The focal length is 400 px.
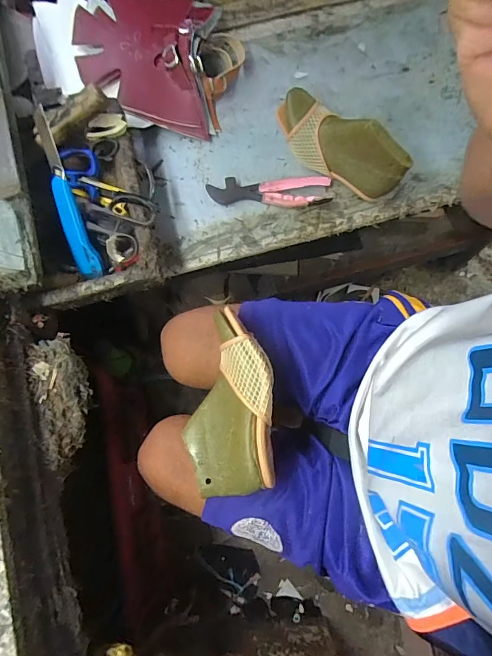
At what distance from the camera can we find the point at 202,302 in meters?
0.929

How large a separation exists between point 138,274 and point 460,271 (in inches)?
37.95

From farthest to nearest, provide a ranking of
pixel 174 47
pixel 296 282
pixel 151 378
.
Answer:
pixel 151 378
pixel 296 282
pixel 174 47

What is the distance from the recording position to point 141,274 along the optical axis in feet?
1.761

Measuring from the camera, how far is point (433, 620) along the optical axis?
1.312 ft

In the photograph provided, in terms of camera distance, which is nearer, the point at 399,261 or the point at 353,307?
the point at 353,307

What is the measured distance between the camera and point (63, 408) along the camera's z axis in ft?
1.607

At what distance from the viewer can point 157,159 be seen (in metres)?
0.687

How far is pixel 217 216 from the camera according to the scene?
2.120 ft

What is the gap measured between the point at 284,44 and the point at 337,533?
32.02 inches

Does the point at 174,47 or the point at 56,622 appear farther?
the point at 174,47

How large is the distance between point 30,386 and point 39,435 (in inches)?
2.40

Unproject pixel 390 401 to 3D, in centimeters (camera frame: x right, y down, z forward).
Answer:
(15.5, 7.9, 42.6)

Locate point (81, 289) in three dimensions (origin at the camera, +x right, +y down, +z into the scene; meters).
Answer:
(-0.225, -0.052, 0.541)

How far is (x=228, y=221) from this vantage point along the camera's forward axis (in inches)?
25.44

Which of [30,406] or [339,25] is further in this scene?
[339,25]

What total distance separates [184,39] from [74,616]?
0.809 m

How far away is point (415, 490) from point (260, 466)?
0.163m

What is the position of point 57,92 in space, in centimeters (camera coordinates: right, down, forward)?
(-32.0, -39.9, 68.3)

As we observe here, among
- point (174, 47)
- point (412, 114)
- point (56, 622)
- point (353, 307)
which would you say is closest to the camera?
point (56, 622)

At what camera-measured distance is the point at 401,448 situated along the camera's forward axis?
0.380 metres

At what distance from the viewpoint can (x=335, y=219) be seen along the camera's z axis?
2.121 feet

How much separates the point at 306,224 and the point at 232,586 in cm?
82.1
